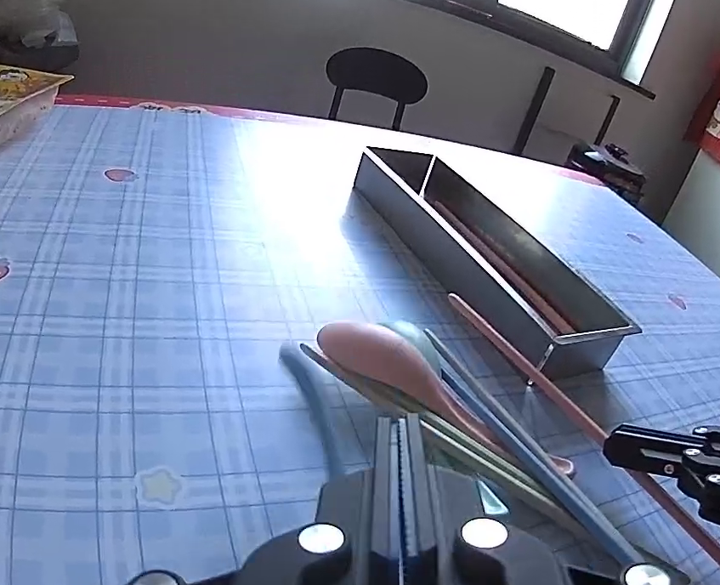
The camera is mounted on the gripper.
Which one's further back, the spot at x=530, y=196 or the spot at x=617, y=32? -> The spot at x=617, y=32.
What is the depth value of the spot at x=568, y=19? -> About 61.7 in.
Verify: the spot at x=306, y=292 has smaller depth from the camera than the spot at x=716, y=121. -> Yes.
